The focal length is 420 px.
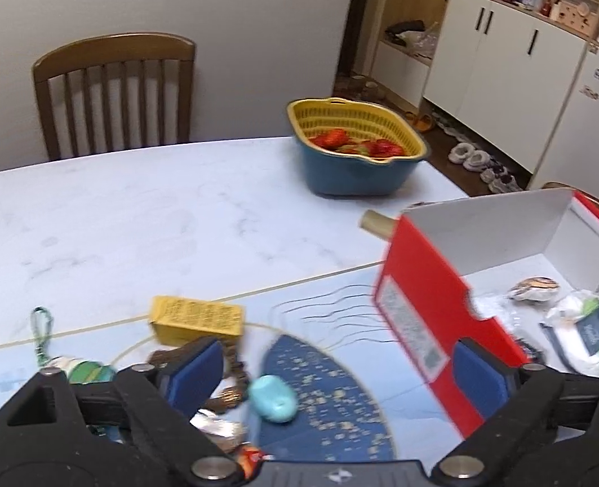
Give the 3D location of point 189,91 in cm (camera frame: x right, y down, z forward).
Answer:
(-31.5, -42.2, 110.0)

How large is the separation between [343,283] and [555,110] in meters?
1.94

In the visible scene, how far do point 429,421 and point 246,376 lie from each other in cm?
15.3

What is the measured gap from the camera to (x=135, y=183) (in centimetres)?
51.1

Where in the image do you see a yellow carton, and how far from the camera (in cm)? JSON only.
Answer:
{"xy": [197, 318], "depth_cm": 33.1}

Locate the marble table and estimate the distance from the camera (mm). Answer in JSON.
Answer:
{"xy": [117, 228], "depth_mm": 443}

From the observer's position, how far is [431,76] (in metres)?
2.51

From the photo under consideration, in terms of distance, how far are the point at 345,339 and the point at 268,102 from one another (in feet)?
3.74

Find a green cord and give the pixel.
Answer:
(41, 334)

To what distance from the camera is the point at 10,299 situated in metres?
0.34

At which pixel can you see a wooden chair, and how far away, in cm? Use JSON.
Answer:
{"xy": [112, 92], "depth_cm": 105.9}

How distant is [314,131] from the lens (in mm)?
597

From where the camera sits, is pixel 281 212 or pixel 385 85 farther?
pixel 385 85

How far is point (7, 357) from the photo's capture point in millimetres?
299

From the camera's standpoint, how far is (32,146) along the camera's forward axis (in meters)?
1.06

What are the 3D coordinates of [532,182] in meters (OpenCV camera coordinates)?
(1.247, -0.330, 2.013)

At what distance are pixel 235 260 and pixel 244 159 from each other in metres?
0.20

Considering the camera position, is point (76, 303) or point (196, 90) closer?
point (76, 303)

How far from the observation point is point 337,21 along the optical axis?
125.2cm

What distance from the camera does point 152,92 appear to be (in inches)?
43.65

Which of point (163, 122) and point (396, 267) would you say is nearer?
point (396, 267)
